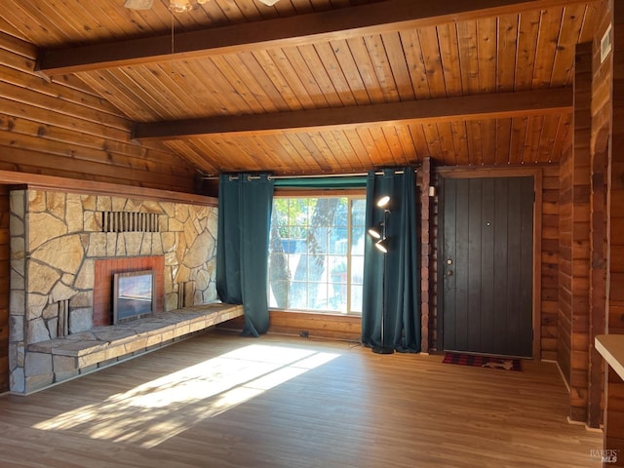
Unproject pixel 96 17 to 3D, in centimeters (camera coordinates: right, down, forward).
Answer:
(-164, -165, 346)

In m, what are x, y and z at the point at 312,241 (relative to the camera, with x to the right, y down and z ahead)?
(0.01, 0.10, 6.13)

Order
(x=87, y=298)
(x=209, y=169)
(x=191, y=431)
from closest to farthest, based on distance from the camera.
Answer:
1. (x=191, y=431)
2. (x=87, y=298)
3. (x=209, y=169)

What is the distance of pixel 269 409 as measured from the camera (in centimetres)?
359

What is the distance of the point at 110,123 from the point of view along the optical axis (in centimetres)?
485

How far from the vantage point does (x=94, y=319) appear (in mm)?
4516

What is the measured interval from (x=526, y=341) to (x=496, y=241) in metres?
1.17

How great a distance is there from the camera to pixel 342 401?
379 cm

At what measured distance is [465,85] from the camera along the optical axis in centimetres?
386

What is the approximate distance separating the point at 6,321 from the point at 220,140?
9.36 feet

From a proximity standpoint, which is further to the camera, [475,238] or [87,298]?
[475,238]

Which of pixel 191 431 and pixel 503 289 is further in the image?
pixel 503 289

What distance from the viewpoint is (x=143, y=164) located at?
539cm

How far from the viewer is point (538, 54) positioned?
3391 mm

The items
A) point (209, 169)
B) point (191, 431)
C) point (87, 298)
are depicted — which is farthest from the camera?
point (209, 169)

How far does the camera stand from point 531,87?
3793 millimetres

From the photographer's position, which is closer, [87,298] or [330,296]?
[87,298]

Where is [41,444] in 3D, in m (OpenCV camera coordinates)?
(-1.78, 1.38, 2.99)

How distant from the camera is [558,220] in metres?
5.03

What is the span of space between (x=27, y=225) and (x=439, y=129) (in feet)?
12.9

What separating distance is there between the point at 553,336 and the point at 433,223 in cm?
180

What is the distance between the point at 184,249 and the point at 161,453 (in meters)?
3.25

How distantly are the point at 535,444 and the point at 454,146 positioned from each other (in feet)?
9.94
